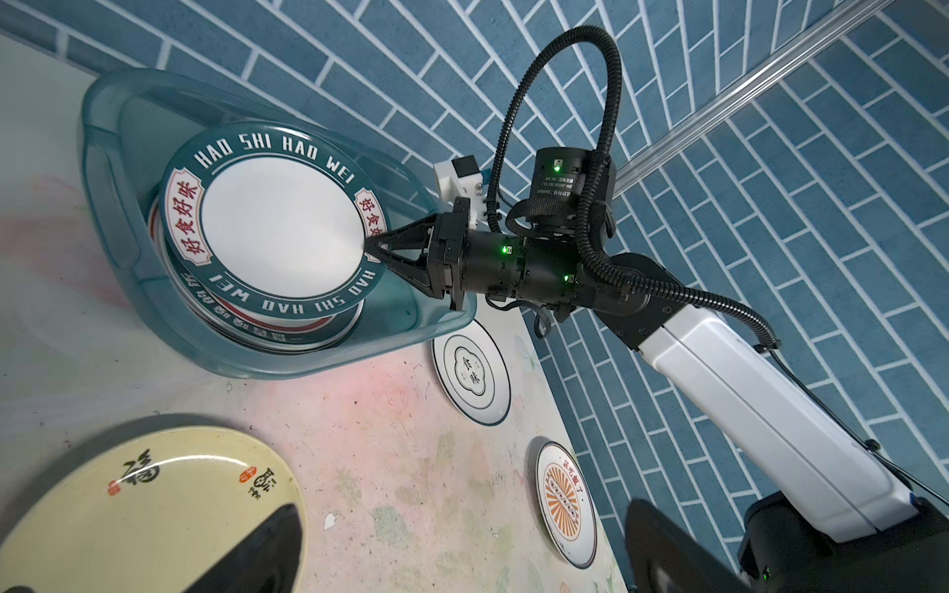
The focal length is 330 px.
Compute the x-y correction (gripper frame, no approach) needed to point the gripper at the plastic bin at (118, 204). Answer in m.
The gripper should go 0.21 m left and 0.06 m up.
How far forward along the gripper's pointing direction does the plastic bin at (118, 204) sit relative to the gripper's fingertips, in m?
Around 0.14 m to go.
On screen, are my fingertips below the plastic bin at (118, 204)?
Yes.
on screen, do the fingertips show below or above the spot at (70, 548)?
The fingertips appear above the spot at (70, 548) in the image.
